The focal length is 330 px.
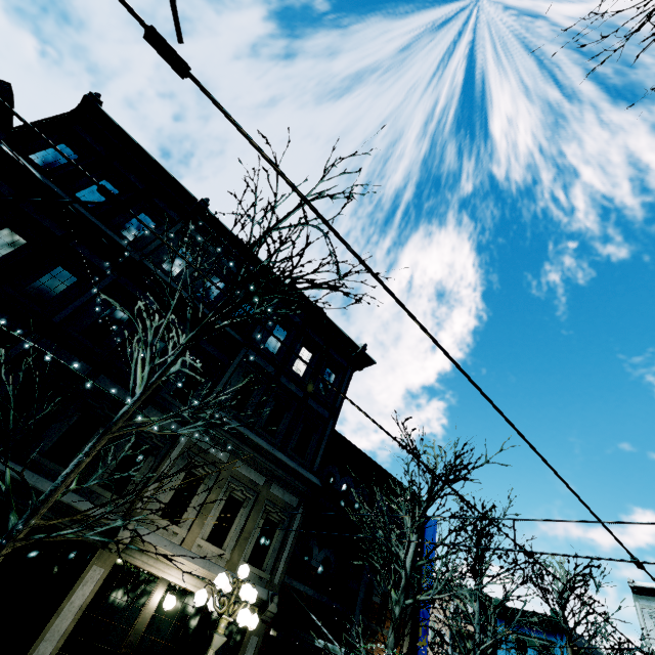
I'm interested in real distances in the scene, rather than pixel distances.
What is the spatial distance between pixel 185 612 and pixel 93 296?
951cm

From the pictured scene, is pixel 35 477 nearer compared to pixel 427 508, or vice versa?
pixel 35 477

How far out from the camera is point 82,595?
7664 mm

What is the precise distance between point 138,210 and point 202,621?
13596 mm

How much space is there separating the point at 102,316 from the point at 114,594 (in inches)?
298

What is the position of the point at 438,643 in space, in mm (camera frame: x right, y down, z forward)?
(9669, 27491, 28516)

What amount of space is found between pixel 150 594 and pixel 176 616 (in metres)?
0.97

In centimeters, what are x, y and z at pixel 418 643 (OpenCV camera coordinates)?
(359, 1251, 1298)

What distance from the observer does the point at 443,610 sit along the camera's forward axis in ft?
38.8

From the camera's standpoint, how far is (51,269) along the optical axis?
9961 mm

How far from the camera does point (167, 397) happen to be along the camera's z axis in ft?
35.3

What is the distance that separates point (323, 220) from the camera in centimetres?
218

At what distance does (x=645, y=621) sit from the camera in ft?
80.4

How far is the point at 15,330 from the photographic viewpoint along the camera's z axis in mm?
8820

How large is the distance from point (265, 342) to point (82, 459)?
836 centimetres

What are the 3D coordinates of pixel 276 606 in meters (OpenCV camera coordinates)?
(-1.54, 8.50, 9.98)

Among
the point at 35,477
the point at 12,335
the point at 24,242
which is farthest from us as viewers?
the point at 24,242

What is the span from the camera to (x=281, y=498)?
38.3ft

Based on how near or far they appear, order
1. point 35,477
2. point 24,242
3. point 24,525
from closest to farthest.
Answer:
point 24,525 → point 35,477 → point 24,242

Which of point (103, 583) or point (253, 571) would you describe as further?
point (253, 571)

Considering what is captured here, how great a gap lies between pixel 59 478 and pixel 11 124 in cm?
1150

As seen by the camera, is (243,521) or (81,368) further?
(243,521)

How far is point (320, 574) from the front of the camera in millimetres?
12281
